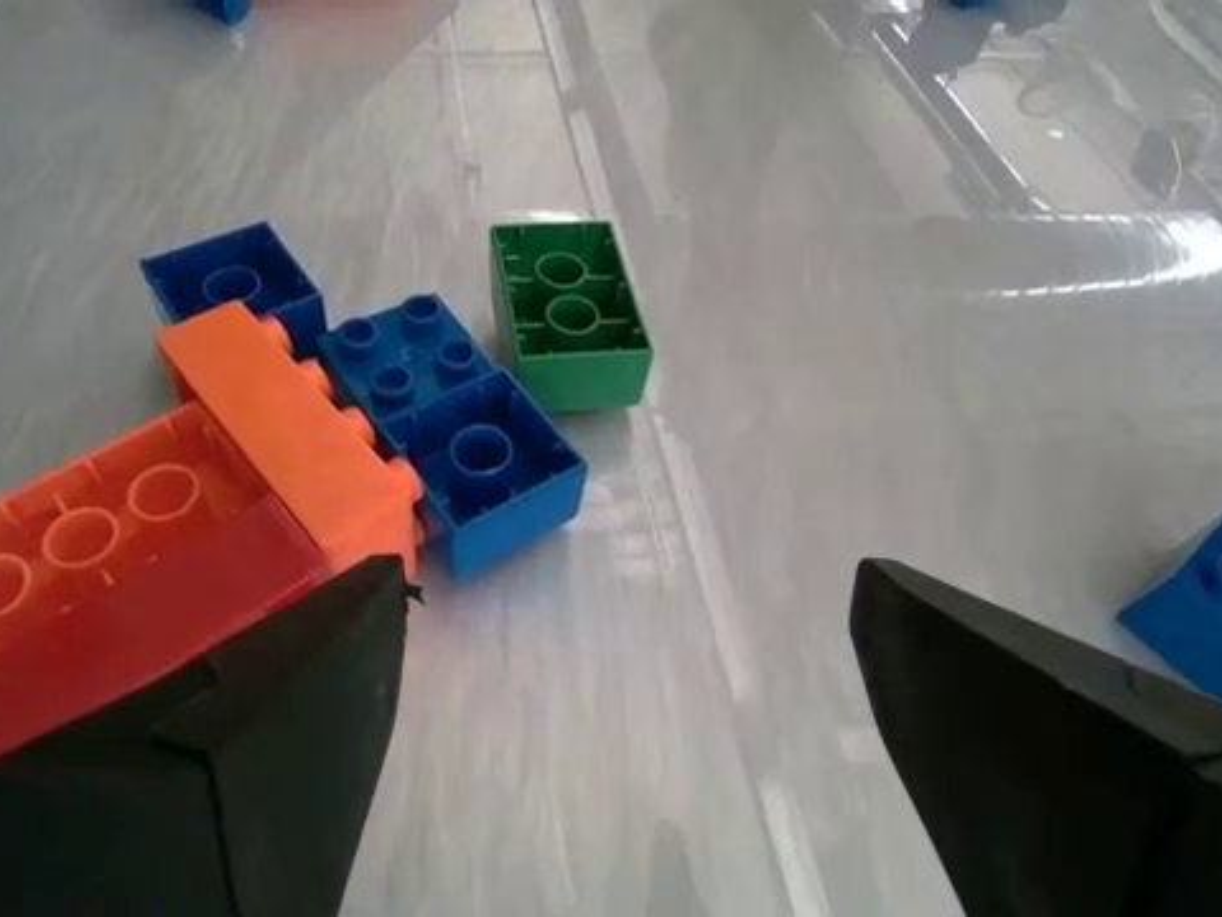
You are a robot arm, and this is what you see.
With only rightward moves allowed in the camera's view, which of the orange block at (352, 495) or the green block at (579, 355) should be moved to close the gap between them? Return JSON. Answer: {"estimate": "the orange block"}
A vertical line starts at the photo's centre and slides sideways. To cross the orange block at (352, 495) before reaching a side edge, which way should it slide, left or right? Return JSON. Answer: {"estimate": "left"}
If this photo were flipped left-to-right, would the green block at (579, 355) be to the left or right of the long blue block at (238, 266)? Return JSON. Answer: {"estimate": "left"}
